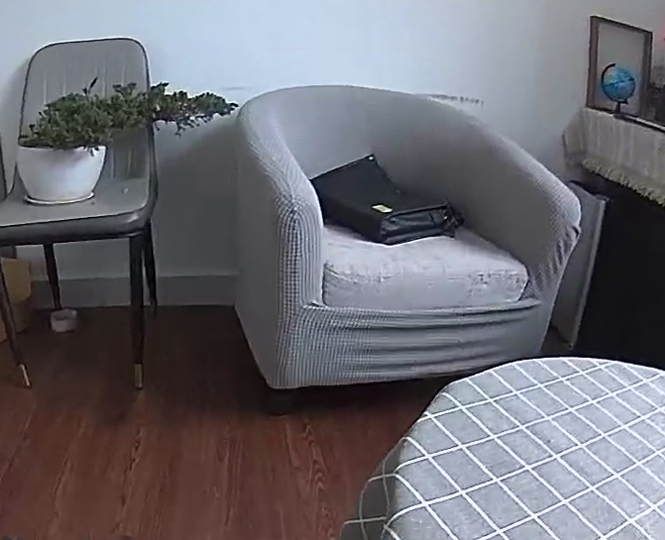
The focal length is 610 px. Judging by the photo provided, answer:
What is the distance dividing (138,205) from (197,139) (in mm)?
420

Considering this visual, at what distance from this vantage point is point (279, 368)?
122.9cm

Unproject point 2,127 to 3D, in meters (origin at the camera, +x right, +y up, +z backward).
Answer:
(-0.931, 0.460, -1.571)

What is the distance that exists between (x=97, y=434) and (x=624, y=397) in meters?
1.071

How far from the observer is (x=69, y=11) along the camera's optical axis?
4.912 ft

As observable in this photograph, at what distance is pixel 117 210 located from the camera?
4.234 feet

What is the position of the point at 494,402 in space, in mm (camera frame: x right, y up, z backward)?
(139, -106, -494)

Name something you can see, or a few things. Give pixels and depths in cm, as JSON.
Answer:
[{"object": "round checked-cloth table", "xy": [609, 488], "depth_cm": 40.0}]

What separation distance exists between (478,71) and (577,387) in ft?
4.596

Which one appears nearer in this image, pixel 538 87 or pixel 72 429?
pixel 72 429

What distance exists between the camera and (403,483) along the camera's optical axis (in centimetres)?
38.8

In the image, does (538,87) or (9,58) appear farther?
(538,87)

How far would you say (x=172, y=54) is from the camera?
1.588 meters

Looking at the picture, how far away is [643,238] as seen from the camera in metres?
1.655

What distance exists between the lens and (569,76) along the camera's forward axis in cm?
175.9

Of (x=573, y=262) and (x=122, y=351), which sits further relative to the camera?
(x=573, y=262)

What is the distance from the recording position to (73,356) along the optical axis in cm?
151.8

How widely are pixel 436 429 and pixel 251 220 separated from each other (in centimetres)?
86.8
